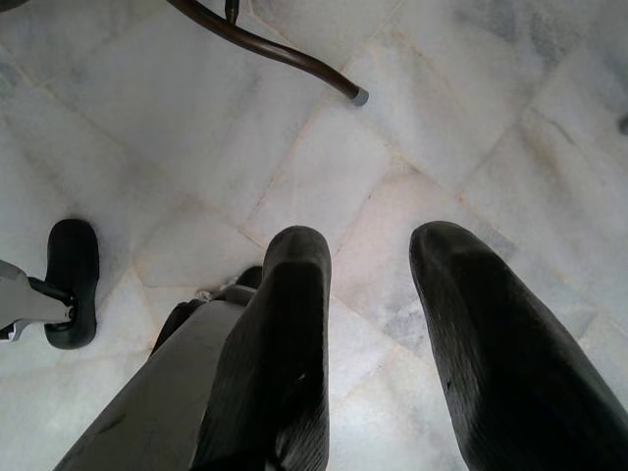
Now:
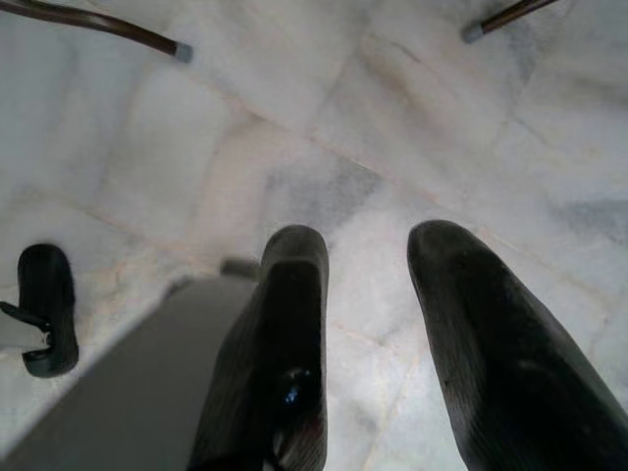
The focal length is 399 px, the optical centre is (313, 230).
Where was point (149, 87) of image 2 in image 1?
[318, 122]
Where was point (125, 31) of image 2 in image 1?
[325, 75]
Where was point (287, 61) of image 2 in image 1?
[450, 121]
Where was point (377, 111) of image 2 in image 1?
[525, 184]
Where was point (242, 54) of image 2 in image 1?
[410, 106]
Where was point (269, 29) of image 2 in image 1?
[439, 88]
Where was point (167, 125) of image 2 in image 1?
[327, 160]
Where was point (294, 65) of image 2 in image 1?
[457, 126]
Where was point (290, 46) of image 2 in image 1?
[456, 107]
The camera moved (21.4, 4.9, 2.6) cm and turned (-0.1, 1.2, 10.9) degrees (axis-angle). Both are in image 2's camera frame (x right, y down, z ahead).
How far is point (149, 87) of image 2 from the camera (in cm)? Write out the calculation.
Same point in image 1: (318, 122)
Lens distortion: small
Without the rotation = (318, 122) rotated by (0.1, -1.2, -10.9) degrees = (289, 123)
Parallax in x = 289 - 149 = 140 px
Pixels from centre = 289 - 313 = -24 px
Depth = (focal length × move right - pixels from centre × move ahead) / parallax = (399 × 21.4 - (-24) × 2.6) / 140 = (8538.6 - (-62.4)) / 140 = 8601 / 140 = 61.4 cm
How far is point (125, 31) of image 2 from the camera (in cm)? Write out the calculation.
Same point in image 1: (325, 75)
Lens distortion: small
Without the rotation = (325, 75) rotated by (0.1, -1.2, -10.9) degrees = (287, 75)
Parallax in x = 287 - 125 = 162 px
Pixels from centre = 287 - 313 = -26 px
Depth = (focal length × move right - pixels from centre × move ahead) / parallax = (399 × 21.4 - (-26) × 2.6) / 162 = (8538.6 - (-67.6)) / 162 = 8606.2 / 162 = 53.1 cm
